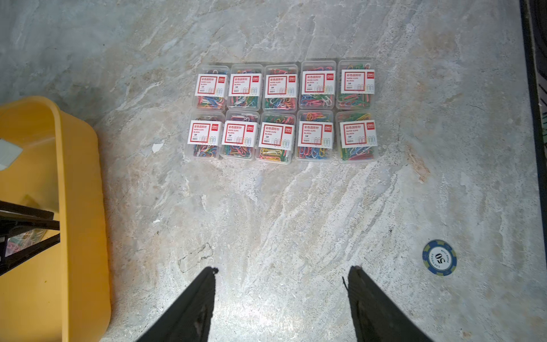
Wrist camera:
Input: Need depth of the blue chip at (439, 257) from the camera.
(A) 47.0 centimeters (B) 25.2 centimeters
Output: (B)
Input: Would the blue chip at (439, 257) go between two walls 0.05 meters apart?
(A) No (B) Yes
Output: (B)
